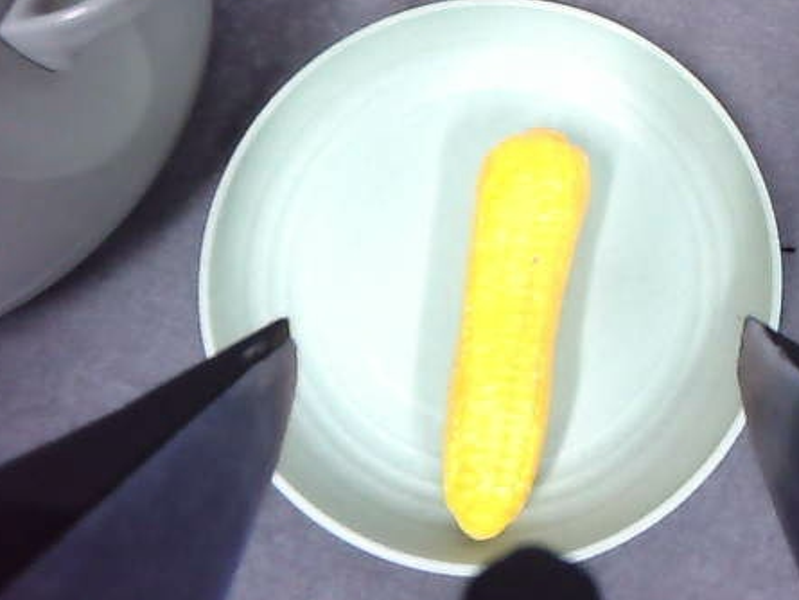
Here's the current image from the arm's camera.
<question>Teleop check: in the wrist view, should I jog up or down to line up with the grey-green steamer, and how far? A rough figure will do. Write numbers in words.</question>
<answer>Up by one inch</answer>
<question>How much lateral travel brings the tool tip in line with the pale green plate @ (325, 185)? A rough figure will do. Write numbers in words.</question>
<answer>Left by three inches</answer>
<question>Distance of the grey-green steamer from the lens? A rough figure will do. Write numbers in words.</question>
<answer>Nine inches</answer>
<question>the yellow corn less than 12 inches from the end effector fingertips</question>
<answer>Yep</answer>
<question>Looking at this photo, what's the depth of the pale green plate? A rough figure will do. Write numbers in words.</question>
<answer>Twelve inches</answer>
